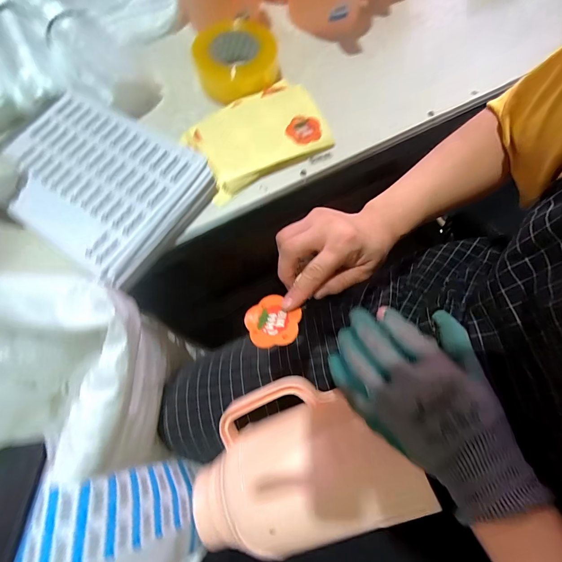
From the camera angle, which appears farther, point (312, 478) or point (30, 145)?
point (30, 145)

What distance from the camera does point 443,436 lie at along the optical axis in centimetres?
23.9

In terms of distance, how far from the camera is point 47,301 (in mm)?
335

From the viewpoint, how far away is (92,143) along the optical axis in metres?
0.46

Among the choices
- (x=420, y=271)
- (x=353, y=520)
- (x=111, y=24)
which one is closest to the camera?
(x=353, y=520)

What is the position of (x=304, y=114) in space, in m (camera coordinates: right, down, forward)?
(0.037, -0.266, 0.500)

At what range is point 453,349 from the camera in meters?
0.28

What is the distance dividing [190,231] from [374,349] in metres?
0.31

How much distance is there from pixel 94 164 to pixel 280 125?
27.9 centimetres

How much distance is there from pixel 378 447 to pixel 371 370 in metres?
0.08

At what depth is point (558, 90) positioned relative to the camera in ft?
0.88

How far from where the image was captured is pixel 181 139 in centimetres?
49.5

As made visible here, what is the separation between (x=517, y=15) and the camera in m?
0.58

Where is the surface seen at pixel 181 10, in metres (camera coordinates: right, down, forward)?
(-0.194, -0.525, 0.608)

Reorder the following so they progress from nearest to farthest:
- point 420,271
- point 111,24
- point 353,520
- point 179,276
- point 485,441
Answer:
point 485,441 → point 353,520 → point 420,271 → point 111,24 → point 179,276

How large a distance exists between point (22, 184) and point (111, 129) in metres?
0.14

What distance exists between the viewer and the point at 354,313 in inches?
12.33

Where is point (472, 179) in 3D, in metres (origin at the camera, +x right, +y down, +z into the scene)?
(0.218, -0.115, 0.355)

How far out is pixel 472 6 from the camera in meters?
0.58

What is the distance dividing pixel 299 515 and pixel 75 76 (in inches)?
27.02

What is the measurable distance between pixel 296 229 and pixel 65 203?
0.34 m

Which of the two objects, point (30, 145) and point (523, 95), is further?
point (30, 145)

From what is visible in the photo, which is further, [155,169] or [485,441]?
[155,169]
